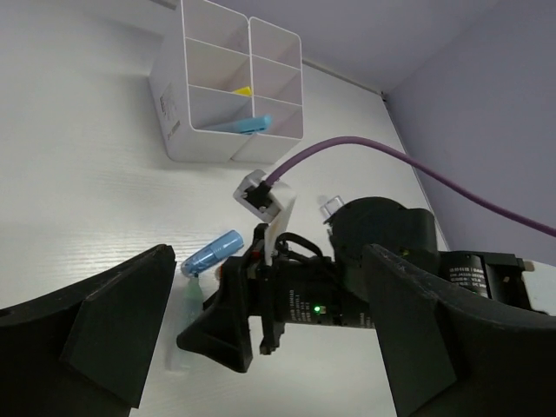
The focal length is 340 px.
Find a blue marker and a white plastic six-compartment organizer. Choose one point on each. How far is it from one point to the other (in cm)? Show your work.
Blue marker: at (252, 125), depth ≈ 43.0 cm
White plastic six-compartment organizer: at (217, 51), depth ≈ 42.1 cm
Gap across the image ≈ 10.0 cm
Depth gap = 43.0 - 42.1 = 0.9 cm
Distance = √(gap across the image² + depth gap²) = √(10.0² + 0.9²) = 10.0 cm
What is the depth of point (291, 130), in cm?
52.7
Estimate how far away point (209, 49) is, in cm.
41.4
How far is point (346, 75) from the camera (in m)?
0.886
